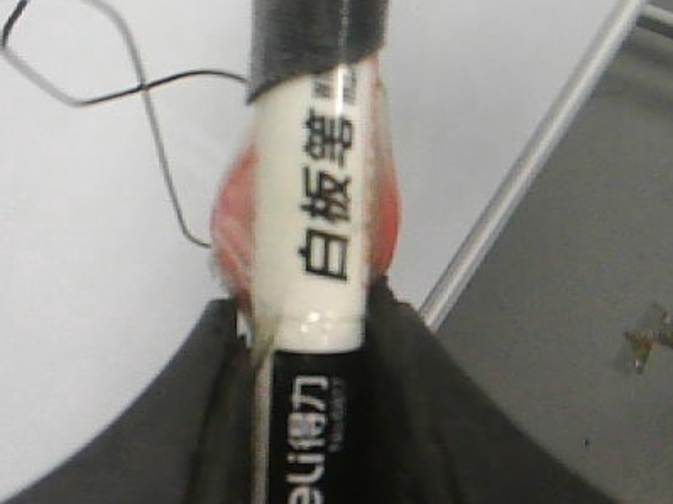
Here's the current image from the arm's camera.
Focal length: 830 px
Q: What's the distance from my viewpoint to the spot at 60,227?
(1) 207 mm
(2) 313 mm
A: (2) 313 mm
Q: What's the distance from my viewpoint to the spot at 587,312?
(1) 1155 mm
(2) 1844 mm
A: (1) 1155 mm
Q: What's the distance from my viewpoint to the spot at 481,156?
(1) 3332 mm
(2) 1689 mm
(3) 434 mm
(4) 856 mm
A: (3) 434 mm
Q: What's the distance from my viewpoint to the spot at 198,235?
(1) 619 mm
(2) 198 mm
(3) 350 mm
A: (3) 350 mm
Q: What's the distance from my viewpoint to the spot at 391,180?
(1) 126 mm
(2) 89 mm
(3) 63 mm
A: (1) 126 mm
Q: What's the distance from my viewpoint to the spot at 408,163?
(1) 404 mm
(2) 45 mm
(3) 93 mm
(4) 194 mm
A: (1) 404 mm
